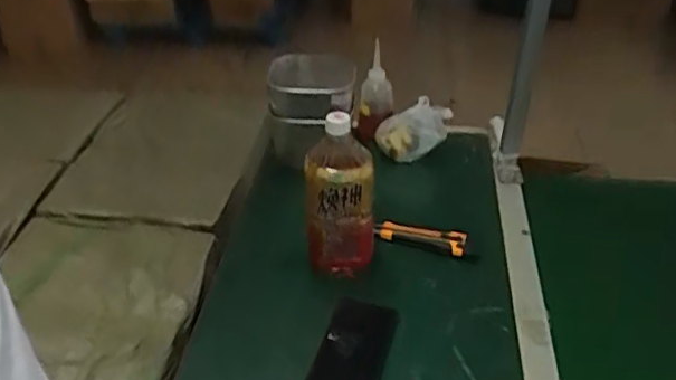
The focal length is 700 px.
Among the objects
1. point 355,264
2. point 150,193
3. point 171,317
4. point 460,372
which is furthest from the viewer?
point 150,193

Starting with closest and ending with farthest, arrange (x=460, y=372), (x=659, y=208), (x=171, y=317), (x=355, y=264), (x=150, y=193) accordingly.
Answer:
(x=460, y=372) < (x=355, y=264) < (x=171, y=317) < (x=659, y=208) < (x=150, y=193)

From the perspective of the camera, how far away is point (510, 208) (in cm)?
109.2

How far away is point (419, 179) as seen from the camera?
1.20 metres

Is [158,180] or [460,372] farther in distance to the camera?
[158,180]

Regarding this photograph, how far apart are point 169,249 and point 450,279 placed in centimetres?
48.5

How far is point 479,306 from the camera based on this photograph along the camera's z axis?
0.92 meters

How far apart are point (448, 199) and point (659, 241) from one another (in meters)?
0.42

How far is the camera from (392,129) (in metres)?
1.15

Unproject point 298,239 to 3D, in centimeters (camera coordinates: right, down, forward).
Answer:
(-6.2, 7.9, 111.1)

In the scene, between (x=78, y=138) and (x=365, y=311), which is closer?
(x=365, y=311)

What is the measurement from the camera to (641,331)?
1.39 m

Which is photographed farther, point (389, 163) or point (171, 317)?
point (389, 163)

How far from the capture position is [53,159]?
1398 millimetres

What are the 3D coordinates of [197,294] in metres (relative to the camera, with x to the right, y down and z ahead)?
(-0.226, 0.168, 1.117)

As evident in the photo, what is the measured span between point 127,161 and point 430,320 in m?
0.75

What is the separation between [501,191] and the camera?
1135mm

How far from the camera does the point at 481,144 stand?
1.25m

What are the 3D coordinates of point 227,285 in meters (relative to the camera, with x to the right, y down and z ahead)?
(-0.179, 0.155, 1.127)

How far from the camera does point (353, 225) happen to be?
0.90 m

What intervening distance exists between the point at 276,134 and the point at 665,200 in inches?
26.14

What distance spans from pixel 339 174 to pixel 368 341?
0.25 m

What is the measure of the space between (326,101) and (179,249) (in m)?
0.36
